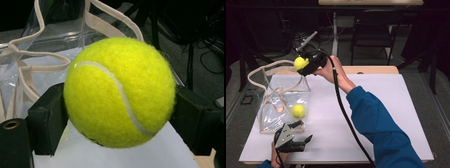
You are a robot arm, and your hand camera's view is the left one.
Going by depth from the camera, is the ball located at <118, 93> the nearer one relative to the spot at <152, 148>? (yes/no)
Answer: yes
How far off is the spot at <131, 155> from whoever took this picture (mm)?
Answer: The spot at <131, 155> sits about 343 mm away.
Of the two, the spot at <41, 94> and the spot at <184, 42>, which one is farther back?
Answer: The spot at <184, 42> is farther.
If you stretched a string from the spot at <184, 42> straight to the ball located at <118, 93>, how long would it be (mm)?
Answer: Just about 1678 mm.
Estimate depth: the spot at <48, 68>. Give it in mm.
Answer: Estimated at 222 mm.
